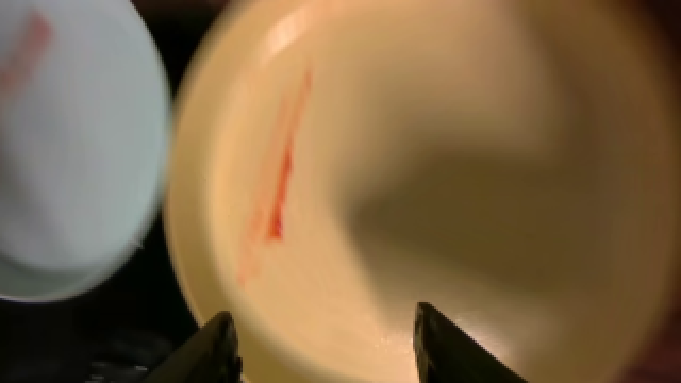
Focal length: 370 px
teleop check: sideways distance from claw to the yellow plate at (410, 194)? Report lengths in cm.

right 4.2

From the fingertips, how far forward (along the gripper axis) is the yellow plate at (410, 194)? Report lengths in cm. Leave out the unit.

7.8

